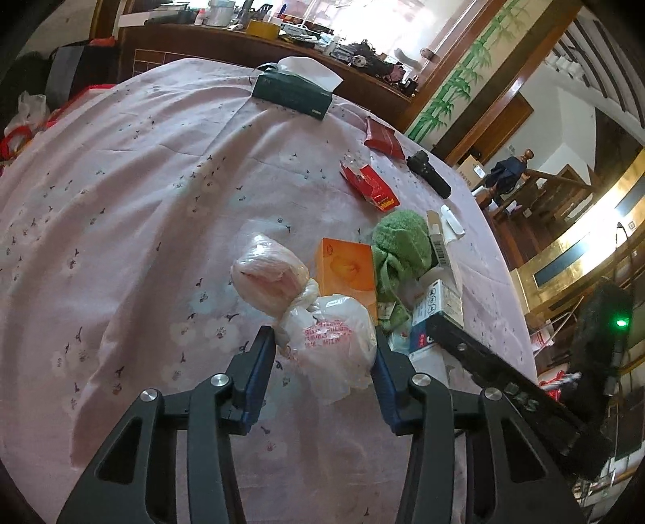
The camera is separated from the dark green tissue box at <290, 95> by 37.0 cm.
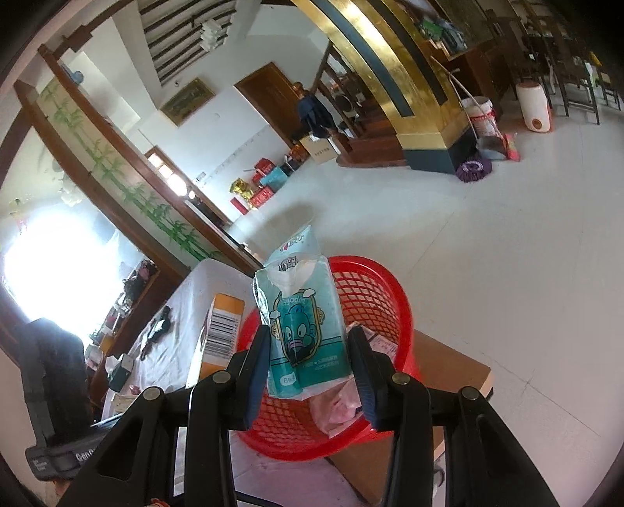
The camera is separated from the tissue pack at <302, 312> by 11.0 cm.
